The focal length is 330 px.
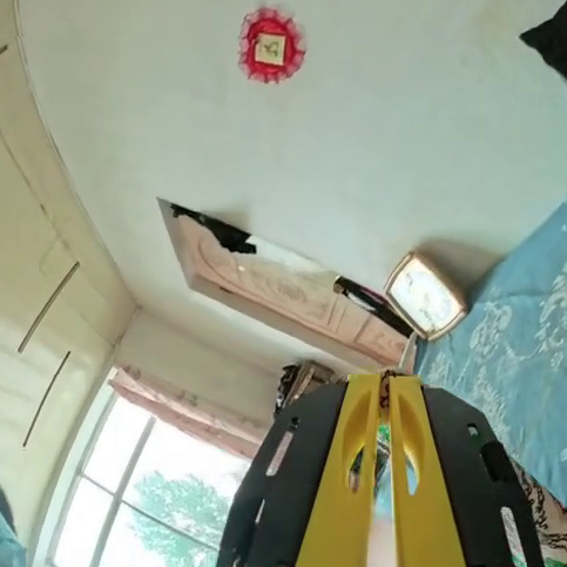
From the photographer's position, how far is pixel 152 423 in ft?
12.920

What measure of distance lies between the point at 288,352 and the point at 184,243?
58.80 inches

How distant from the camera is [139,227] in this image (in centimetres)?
278.1

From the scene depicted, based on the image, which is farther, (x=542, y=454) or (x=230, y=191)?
(x=230, y=191)

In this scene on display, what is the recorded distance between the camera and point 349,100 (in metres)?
1.166

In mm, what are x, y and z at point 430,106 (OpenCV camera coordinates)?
(447, -644, 1015)

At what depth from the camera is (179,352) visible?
413.2cm

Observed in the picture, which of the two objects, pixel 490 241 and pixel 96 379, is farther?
pixel 96 379

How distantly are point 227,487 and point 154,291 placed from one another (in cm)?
244.9

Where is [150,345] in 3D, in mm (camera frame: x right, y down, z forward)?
(-1742, 702, 4180)

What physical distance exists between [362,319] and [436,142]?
5.125 feet

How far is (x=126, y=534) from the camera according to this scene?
324.3cm

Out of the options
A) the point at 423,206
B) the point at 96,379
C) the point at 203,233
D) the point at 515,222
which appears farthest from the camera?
the point at 96,379

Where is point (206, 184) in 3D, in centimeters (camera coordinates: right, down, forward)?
(-46.6, -58.3, 196.9)

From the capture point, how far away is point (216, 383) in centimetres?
394.5

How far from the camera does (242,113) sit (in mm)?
1441

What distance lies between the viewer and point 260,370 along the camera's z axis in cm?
401.5

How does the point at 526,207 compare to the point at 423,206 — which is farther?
the point at 423,206

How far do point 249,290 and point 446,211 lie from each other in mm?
1988

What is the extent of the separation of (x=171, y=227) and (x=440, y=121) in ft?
6.838

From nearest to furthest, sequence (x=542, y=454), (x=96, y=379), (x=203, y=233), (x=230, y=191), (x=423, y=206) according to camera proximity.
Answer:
1. (x=542, y=454)
2. (x=423, y=206)
3. (x=230, y=191)
4. (x=203, y=233)
5. (x=96, y=379)

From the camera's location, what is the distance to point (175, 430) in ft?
12.699

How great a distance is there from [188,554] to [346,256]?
3.928 metres
